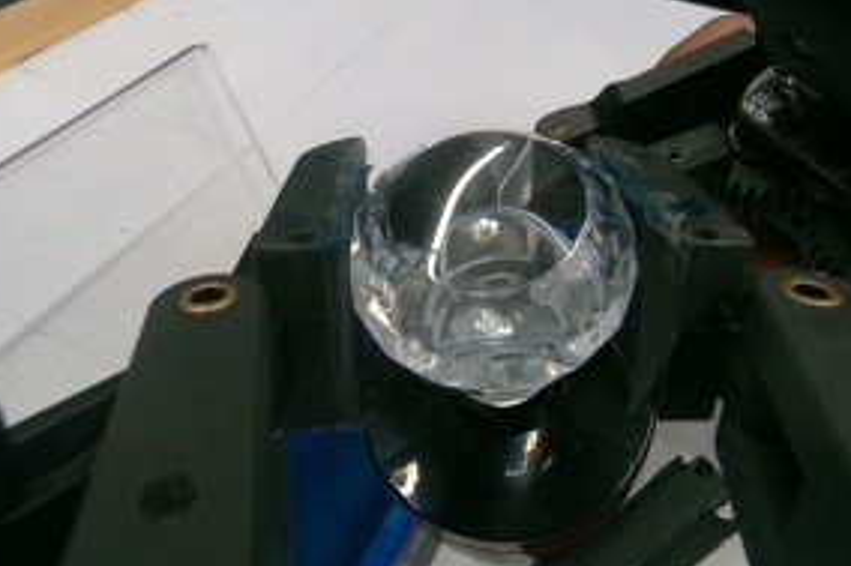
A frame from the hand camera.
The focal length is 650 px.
> Wider than 2.4 inches? I mean the faceted crystal knob seen at <492, 262>. Return a boolean.
false
